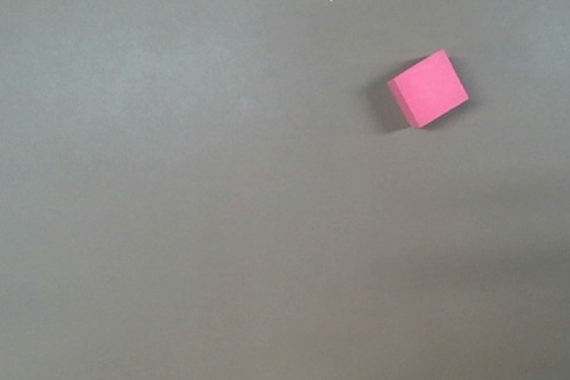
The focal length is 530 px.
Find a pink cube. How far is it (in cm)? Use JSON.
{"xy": [428, 90], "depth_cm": 55.7}
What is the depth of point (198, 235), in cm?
65.2
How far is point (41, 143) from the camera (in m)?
0.634
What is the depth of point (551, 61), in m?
0.597
